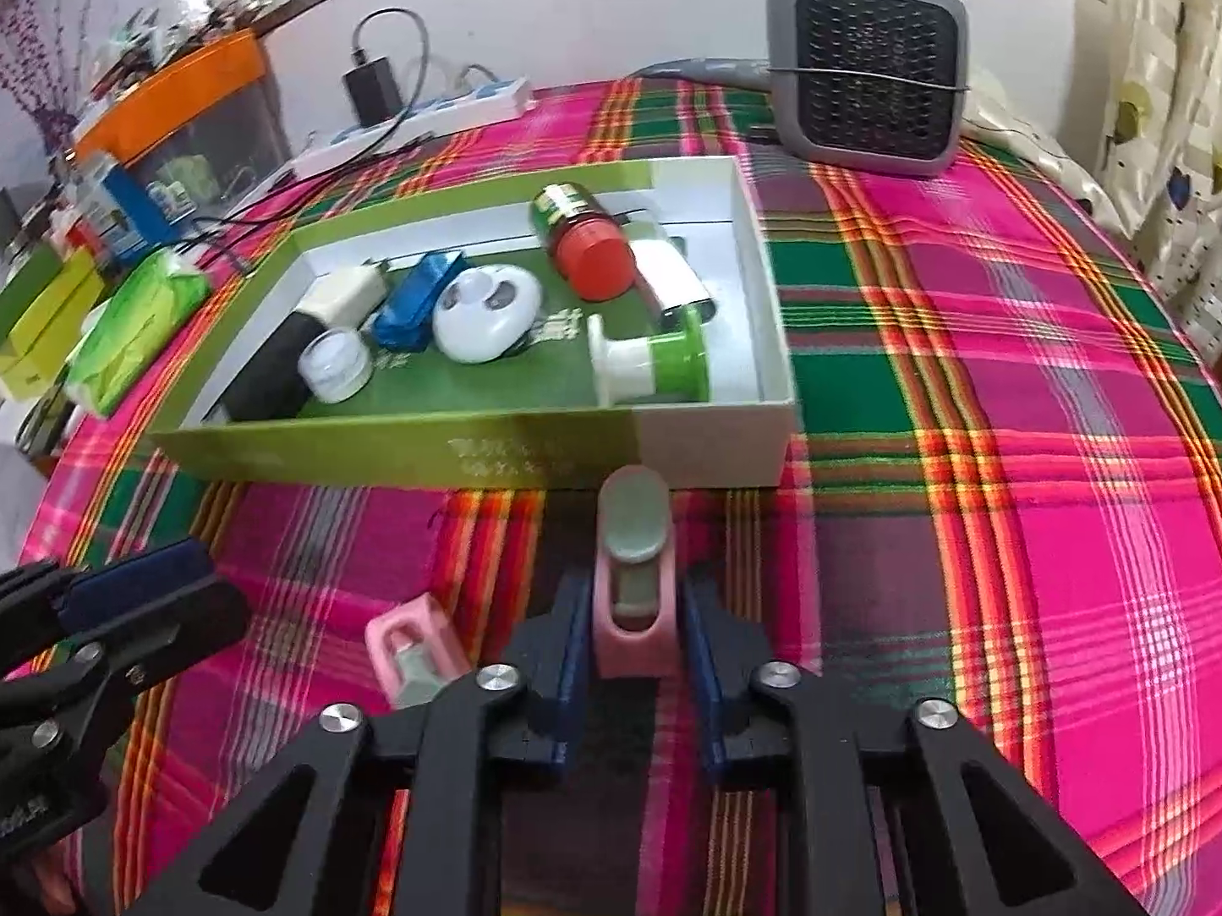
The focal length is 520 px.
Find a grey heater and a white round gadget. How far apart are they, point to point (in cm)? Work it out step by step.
Grey heater: at (867, 40), depth: about 19.1 cm
White round gadget: at (486, 311), depth: about 17.6 cm
Gap in the image plane: about 24.3 cm
Depth gap = 19.1 - 17.6 = 1.5 cm
Total distance = sqrt(gap in the image plane^2 + depth gap^2) = sqrt(24.3^2 + 1.5^2) = 24.3 cm
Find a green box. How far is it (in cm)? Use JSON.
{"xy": [726, 441], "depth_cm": 12.6}
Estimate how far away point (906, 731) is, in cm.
6.3
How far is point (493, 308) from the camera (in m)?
0.18
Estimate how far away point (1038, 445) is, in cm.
13.8
